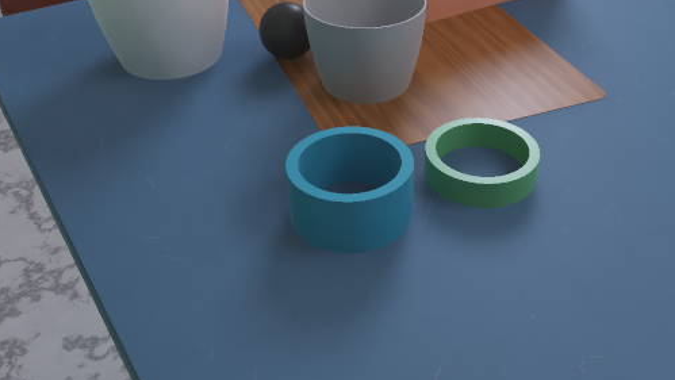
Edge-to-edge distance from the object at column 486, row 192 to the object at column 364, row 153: 23 mm
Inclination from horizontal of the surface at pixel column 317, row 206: 90 deg
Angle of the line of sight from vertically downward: 52 deg
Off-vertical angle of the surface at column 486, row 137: 0 deg
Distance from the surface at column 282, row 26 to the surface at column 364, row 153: 209 mm
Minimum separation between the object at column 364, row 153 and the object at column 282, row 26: 186 mm
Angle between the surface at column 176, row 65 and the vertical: 16 deg
